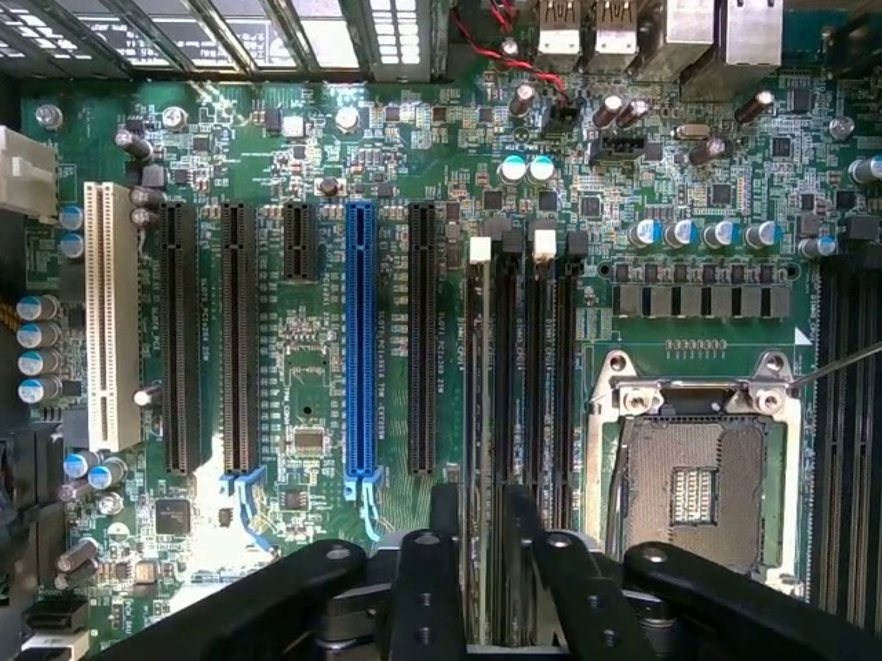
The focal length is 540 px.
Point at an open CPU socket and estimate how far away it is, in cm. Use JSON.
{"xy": [696, 489], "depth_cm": 18.9}
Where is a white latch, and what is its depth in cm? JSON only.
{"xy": [480, 248], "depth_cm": 16.7}
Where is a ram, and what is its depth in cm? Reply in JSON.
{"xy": [483, 453], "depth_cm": 18.8}
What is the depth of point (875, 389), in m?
0.190
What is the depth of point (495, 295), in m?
0.185
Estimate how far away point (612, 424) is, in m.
0.188
